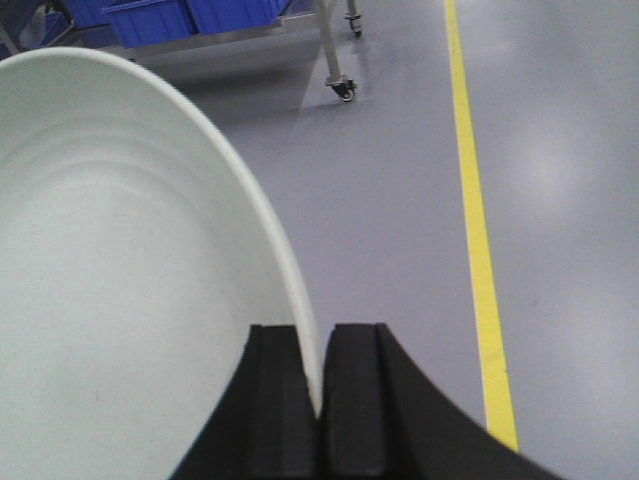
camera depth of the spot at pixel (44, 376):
0.19 m.
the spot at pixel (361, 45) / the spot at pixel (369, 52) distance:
0.11 m.
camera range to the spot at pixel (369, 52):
2.55 m.
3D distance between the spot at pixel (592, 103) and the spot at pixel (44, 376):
2.01 m.
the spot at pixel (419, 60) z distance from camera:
2.36 m.
